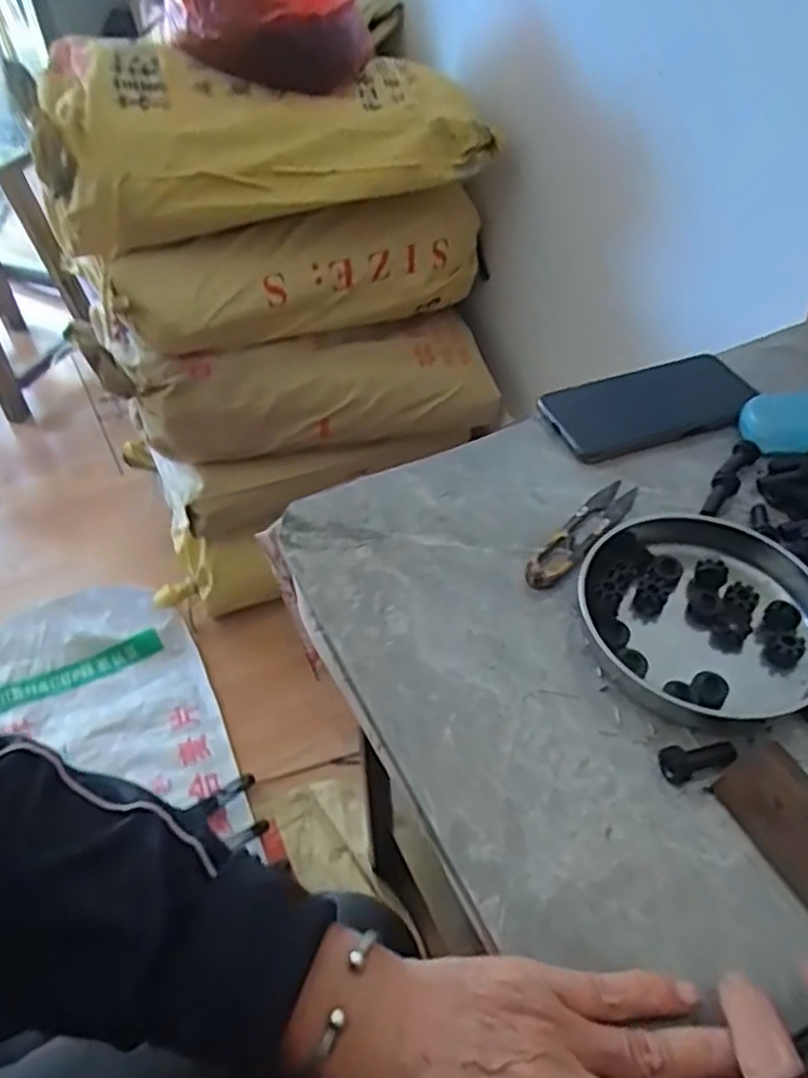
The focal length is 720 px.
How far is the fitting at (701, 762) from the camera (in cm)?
36.9
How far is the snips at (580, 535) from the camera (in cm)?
47.7
